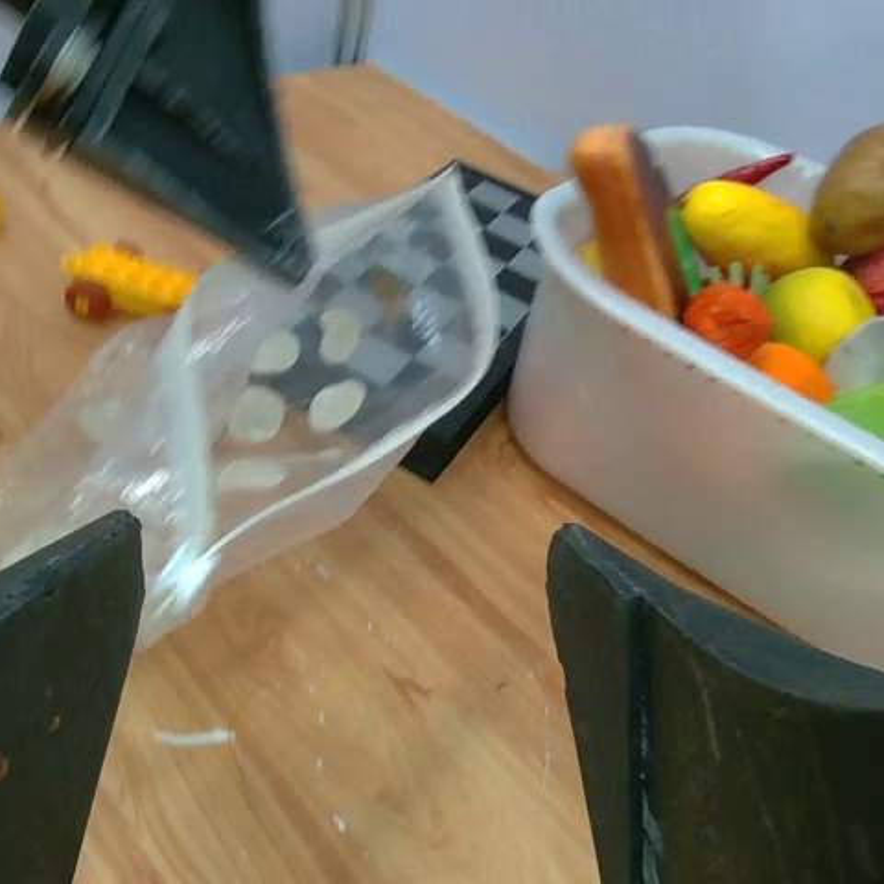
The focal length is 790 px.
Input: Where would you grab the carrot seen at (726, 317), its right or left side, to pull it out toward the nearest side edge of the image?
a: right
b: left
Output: a: right
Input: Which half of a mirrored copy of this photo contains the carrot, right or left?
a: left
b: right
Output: a: left
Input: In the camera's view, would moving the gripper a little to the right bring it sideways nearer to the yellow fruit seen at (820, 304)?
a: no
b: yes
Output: b: yes
